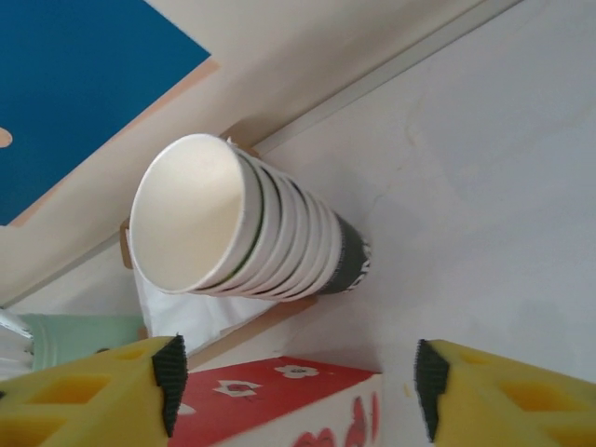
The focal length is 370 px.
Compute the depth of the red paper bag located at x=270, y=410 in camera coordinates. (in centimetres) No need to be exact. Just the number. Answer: 20
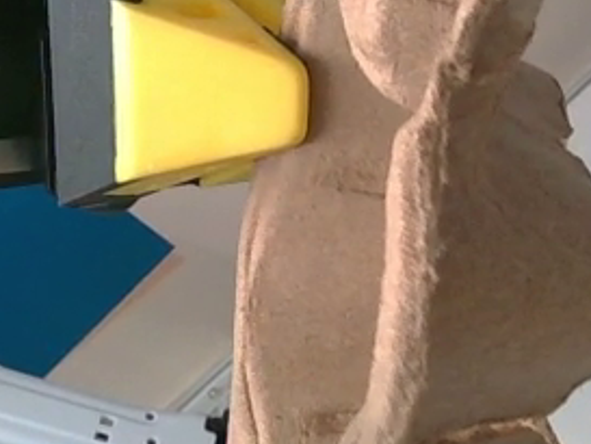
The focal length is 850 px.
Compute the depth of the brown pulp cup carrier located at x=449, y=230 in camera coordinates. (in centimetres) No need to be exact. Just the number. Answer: 8
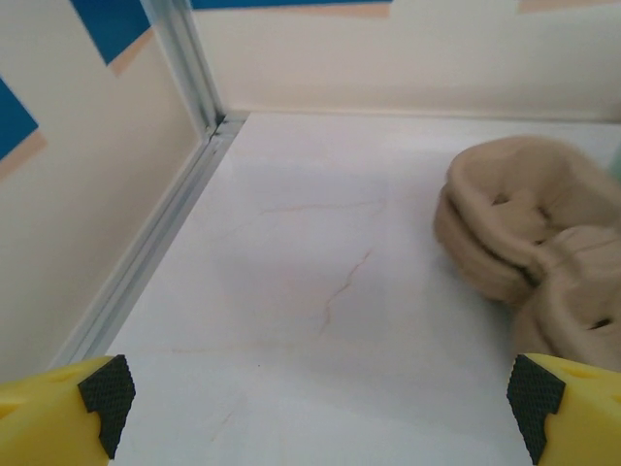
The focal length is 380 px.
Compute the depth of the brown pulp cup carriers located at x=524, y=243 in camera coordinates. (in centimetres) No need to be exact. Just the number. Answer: 23
